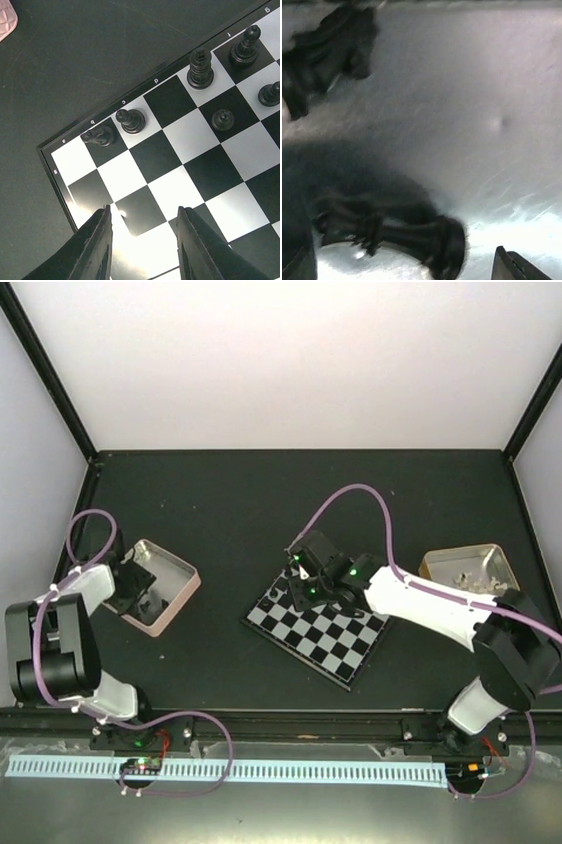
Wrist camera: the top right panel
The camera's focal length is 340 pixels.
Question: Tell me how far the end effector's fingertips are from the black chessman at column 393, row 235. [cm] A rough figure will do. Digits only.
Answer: 1

